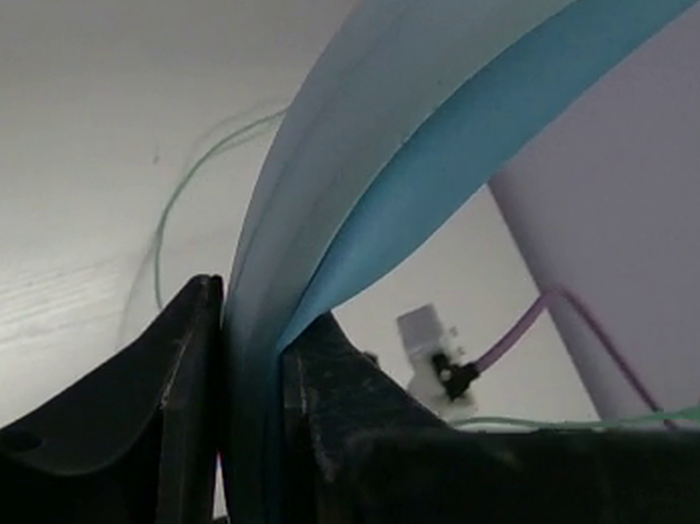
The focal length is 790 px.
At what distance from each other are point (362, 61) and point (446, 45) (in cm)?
1.3

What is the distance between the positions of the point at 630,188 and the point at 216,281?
83.2cm

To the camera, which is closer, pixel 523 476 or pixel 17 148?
pixel 523 476

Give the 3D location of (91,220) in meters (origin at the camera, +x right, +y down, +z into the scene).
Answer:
(-0.211, -0.034, 0.628)

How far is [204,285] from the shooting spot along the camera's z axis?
0.14 metres

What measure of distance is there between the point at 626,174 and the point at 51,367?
64.5 centimetres

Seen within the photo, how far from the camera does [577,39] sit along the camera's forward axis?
11.2 centimetres

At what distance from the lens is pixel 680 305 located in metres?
0.89

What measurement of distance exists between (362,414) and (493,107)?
0.05m

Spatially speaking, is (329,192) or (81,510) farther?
(329,192)

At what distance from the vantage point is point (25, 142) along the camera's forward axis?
613 mm

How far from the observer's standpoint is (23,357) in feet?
1.82

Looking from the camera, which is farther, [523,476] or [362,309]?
[362,309]

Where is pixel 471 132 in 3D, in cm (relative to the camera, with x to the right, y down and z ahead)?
(1.7, -1.9, 11.3)

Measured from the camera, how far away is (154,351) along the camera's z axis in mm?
103

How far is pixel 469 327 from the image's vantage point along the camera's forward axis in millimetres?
878

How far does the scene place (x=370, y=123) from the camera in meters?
0.10
